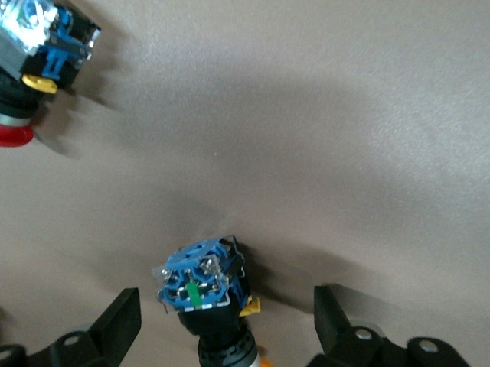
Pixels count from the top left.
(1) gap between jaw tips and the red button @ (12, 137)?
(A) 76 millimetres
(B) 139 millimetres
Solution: (B)
